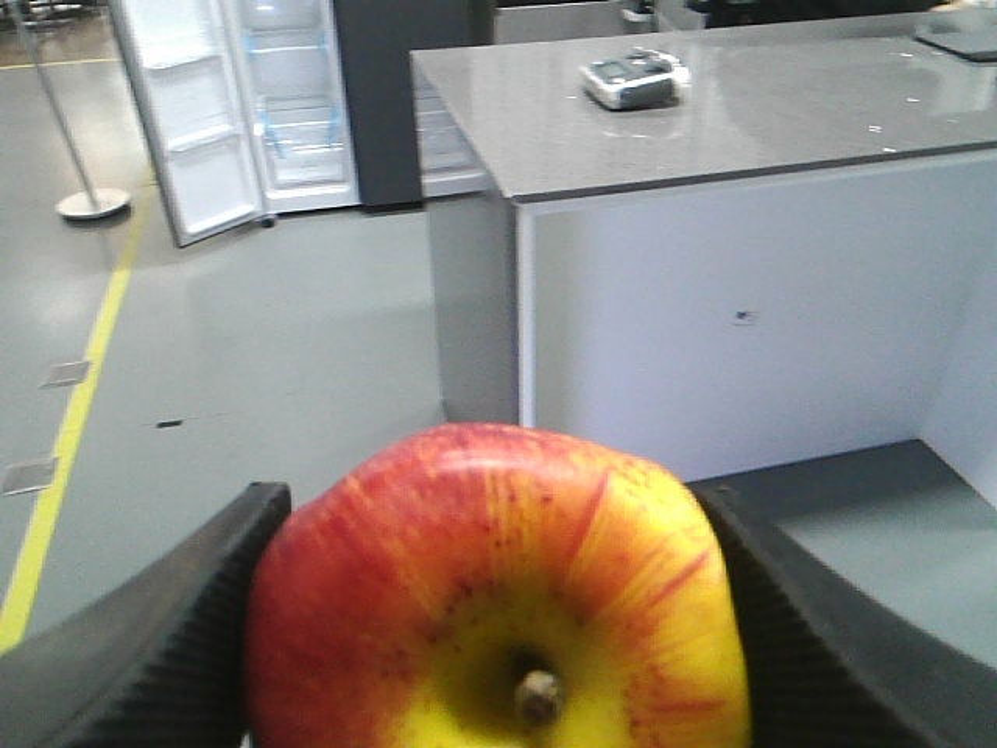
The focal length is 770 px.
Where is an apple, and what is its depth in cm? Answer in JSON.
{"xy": [500, 585], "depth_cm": 9.7}
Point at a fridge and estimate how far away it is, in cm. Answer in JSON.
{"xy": [237, 78], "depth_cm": 276.4}
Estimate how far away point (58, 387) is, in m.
2.240
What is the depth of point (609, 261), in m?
1.157
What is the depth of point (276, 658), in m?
0.101
